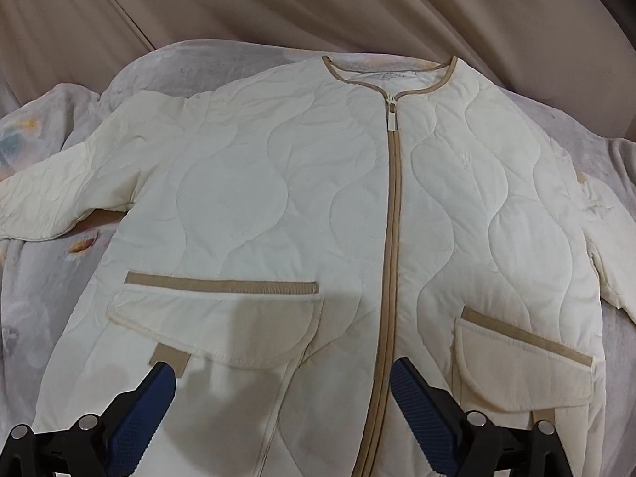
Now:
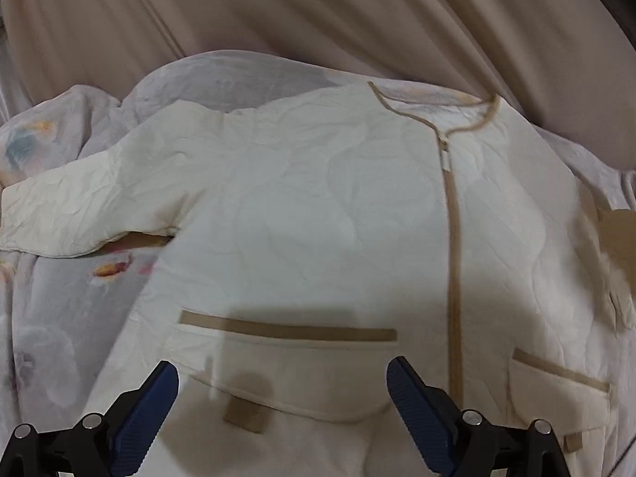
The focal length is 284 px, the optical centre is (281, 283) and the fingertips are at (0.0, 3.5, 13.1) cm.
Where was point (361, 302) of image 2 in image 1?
[290, 257]
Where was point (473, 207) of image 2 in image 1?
[420, 164]
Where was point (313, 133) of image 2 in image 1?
[261, 107]
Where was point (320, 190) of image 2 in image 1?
[258, 157]
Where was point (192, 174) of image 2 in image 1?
[147, 154]
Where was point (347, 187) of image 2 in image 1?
[285, 152]
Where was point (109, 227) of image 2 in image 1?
[77, 207]
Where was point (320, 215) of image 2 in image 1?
[256, 179]
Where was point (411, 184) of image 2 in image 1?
[350, 145]
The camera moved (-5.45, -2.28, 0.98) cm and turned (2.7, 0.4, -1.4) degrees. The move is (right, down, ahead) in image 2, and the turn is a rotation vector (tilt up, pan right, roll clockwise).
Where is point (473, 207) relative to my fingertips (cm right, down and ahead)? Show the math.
In image 1: (420, 164)
Lens distortion: too large to triangulate
Depth by eye ~ 21.9 cm
Right of the camera ~ 18.4 cm
Down from the camera ~ -7.3 cm
From the fingertips = (right, down, depth) - fingertips = (18.4, -7.3, 21.9) - (0.0, 3.5, 13.1) = (18.4, -10.8, 8.8) cm
Would the fingertips close on that exact spot? no
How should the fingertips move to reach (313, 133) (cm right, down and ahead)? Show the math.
In image 1: (261, 107)
Lens distortion: too large to triangulate
Depth by eye ~ 27.0 cm
Right of the camera ~ 3.4 cm
Down from the camera ~ -15.9 cm
From the fingertips = (right, down, depth) - fingertips = (3.4, -15.9, 27.0) - (0.0, 3.5, 13.1) = (3.4, -19.4, 13.9) cm
Would the fingertips close on that exact spot? no
